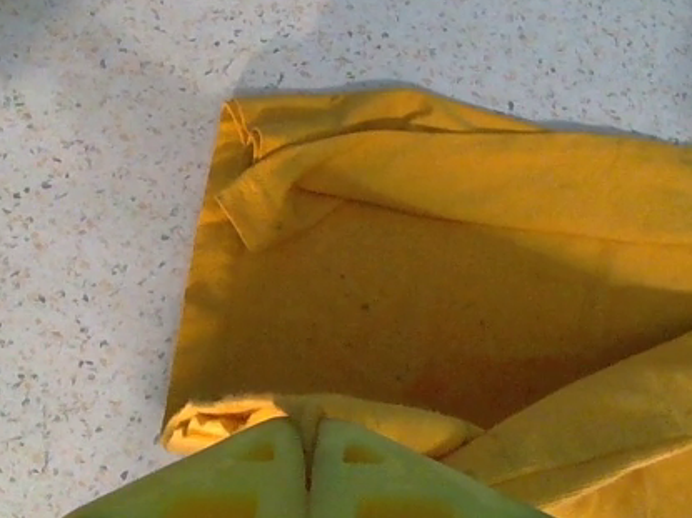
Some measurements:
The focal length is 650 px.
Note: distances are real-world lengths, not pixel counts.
Measure point <366, 109> to point <90, 372>, straight line. 15.9 cm.
How far does point <60, 19> sit from point <414, 290>? 19.3 cm.
Give me the direct distance from point <614, 155> to point <356, 295>. 14.0 cm.
what depth is point <90, 372> at 25.7 cm.
Quick sanity check: point <614, 155> more than 20 cm out from the camera? Write 1 for yes and 0 for no. 1
the depth at point <414, 290>? 28.8 cm.
